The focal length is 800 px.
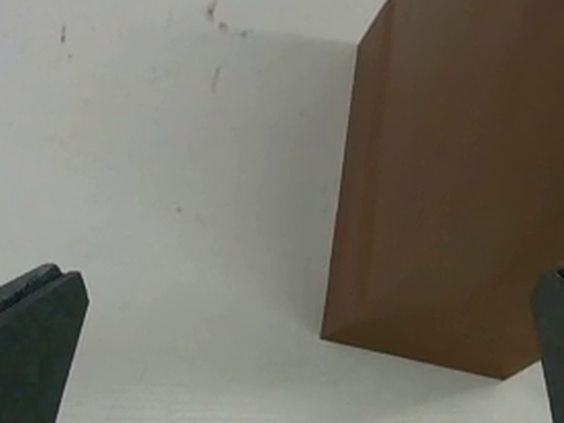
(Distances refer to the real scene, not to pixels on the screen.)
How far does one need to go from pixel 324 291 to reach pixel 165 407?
0.351 ft

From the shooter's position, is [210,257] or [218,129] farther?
[218,129]

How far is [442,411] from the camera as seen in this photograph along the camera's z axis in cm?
43.0

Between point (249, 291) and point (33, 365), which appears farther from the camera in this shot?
point (249, 291)

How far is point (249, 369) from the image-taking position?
413 mm

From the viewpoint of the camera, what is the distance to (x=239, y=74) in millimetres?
490

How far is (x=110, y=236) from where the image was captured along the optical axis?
16.69 inches

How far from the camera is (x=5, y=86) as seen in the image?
17.53 inches

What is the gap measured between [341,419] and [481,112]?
0.196 metres

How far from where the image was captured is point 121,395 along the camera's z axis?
15.36 inches

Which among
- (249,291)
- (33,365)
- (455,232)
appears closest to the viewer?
(33,365)

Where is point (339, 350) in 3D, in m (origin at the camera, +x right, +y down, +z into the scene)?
(0.031, 0.075, 0.429)

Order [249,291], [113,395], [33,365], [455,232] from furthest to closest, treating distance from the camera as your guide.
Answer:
1. [249,291]
2. [113,395]
3. [455,232]
4. [33,365]

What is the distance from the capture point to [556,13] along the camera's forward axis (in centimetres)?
23.9

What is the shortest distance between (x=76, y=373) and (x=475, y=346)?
200 mm

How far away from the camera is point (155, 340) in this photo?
40.6 cm

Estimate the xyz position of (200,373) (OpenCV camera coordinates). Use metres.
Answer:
(-0.040, 0.081, 0.405)

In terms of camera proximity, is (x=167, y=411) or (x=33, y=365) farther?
(x=167, y=411)

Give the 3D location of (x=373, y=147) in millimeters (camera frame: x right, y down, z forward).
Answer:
(49, -34, 421)

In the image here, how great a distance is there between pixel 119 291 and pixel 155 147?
8.8cm

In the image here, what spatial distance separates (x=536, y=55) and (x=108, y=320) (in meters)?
0.250

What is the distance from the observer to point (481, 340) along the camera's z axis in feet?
1.322

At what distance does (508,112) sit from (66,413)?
24.5 centimetres
